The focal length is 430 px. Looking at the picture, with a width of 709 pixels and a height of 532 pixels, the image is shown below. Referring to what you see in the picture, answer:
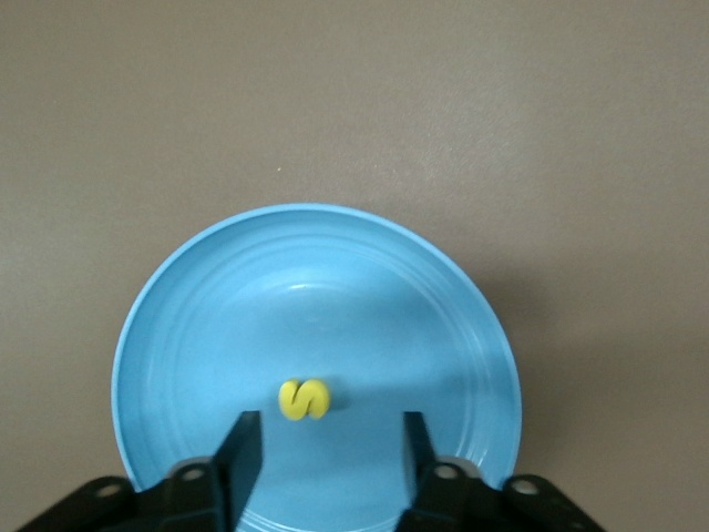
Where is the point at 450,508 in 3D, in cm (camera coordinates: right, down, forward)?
(2.1, 5.4, 9.6)

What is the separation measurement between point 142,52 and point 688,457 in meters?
0.346

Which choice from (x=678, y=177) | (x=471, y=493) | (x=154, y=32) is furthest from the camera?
(x=154, y=32)

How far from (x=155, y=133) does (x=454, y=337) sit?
18.7 cm

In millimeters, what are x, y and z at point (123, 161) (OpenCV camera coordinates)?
(-126, -59, 228)

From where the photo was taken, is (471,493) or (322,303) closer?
(471,493)

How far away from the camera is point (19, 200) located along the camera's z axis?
236 mm

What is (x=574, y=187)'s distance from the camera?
0.206 meters

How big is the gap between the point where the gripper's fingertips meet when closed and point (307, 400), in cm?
5.3

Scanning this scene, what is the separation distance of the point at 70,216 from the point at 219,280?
0.096 meters

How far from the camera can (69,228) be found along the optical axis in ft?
0.770

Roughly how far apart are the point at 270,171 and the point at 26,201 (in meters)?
0.141

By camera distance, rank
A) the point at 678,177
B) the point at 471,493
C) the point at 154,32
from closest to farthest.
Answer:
the point at 471,493 → the point at 678,177 → the point at 154,32

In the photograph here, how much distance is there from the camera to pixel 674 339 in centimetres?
20.8

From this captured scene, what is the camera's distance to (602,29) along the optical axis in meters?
0.199

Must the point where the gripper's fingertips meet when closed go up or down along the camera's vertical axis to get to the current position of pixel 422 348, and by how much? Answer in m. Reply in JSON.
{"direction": "up", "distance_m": 0.024}

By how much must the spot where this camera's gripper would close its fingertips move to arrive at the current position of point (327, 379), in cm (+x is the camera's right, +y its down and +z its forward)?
(-0.5, -0.6, 5.7)

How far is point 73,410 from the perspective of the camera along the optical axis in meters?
0.243

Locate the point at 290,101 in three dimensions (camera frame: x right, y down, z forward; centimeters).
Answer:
(-3.4, -8.6, 21.7)

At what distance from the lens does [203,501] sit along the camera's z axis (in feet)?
0.325

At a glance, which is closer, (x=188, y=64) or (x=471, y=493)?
(x=471, y=493)

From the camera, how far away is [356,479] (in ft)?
0.731

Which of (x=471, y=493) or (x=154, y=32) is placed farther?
(x=154, y=32)

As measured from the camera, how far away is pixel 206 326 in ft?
0.736

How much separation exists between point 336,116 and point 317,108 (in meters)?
0.011

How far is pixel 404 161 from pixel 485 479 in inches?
6.26

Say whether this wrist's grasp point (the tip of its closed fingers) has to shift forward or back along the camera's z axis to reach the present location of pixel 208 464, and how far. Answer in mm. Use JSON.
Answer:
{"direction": "back", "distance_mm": 46}
